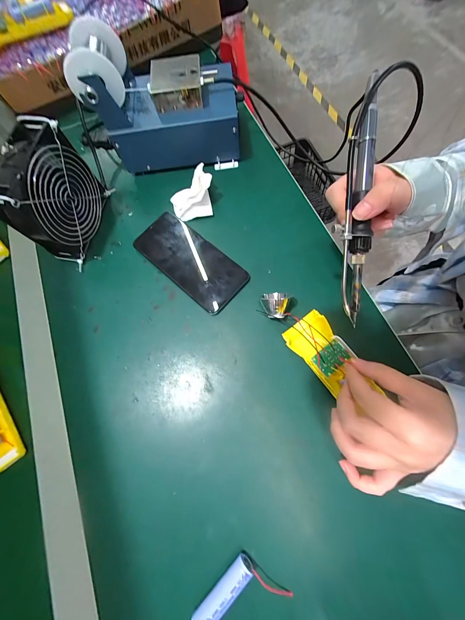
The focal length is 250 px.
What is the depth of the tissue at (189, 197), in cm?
35.6
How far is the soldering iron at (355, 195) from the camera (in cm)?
22.3
